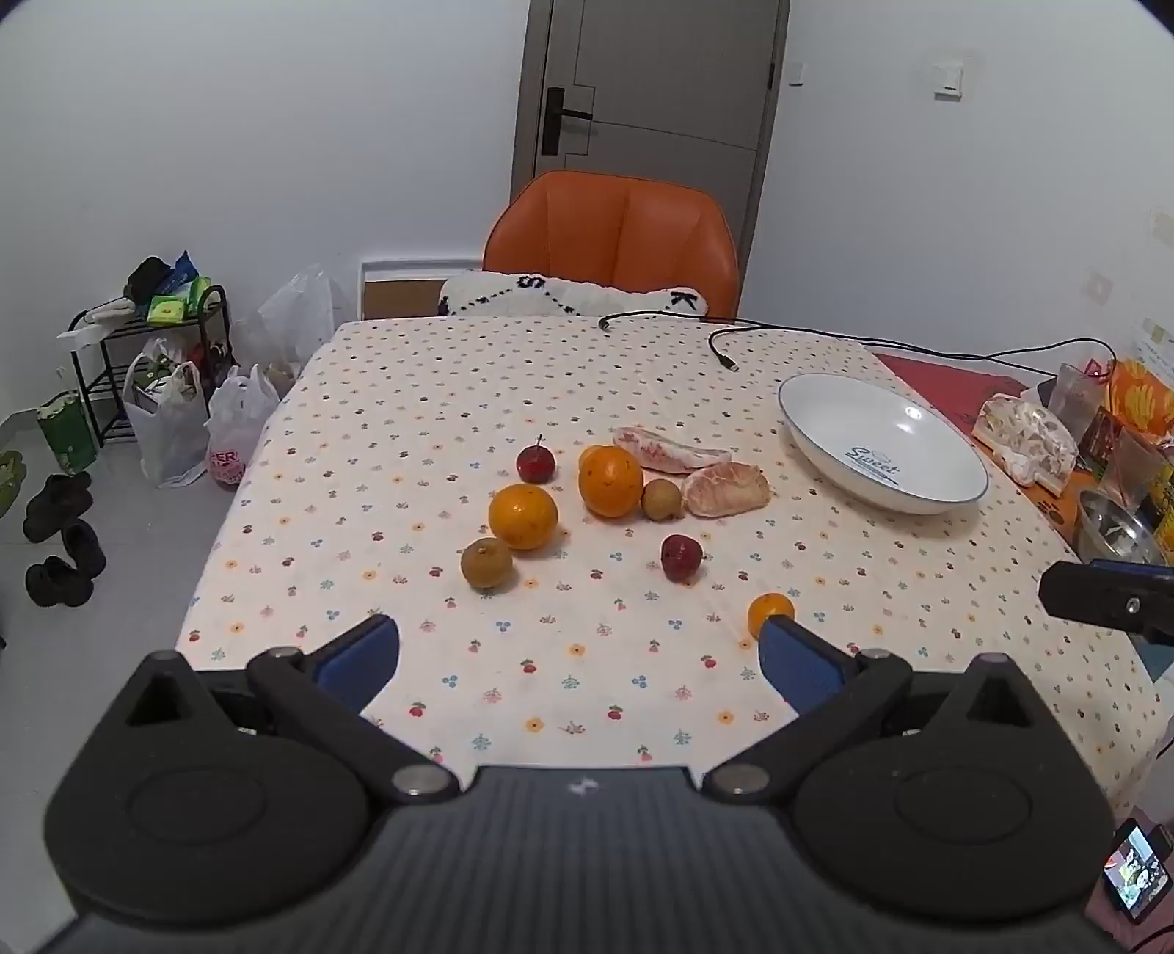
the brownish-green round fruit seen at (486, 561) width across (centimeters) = 2.7
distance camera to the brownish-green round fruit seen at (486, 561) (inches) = 10.8
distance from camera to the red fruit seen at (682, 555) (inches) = 11.7
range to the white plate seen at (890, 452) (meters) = 0.450
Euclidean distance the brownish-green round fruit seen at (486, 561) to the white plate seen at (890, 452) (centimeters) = 38.4
